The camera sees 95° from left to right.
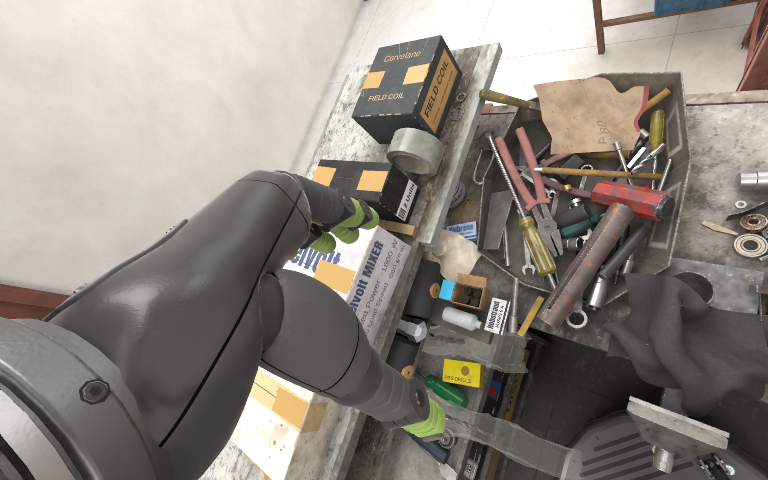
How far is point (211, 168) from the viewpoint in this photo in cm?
221.6

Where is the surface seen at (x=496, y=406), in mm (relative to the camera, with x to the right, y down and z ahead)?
(299, 442, 940)

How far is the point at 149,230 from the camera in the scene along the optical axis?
79.31 inches

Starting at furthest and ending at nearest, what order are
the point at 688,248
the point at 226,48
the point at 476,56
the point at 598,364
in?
the point at 226,48 > the point at 598,364 > the point at 476,56 > the point at 688,248

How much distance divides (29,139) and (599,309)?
7.410ft

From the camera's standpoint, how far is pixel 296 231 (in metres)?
0.120

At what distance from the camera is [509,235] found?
73.9 cm

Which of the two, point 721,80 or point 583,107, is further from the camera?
point 721,80

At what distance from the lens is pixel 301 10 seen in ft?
8.187

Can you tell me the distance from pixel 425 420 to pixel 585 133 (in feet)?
2.344

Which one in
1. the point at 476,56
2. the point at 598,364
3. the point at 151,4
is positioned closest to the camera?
the point at 476,56

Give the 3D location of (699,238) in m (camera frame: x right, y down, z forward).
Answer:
(0.505, -0.002, 0.567)

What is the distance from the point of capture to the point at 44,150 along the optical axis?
1.629 m

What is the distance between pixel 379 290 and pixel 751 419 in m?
1.190

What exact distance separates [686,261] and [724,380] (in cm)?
17.4

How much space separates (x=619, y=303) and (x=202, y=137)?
7.448ft

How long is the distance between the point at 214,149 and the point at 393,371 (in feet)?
7.903

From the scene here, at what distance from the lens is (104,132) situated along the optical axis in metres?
1.783

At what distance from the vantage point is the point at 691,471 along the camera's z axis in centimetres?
86.6

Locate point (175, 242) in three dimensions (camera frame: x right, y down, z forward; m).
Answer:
(-0.053, 0.001, 0.090)

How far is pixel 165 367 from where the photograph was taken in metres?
0.066
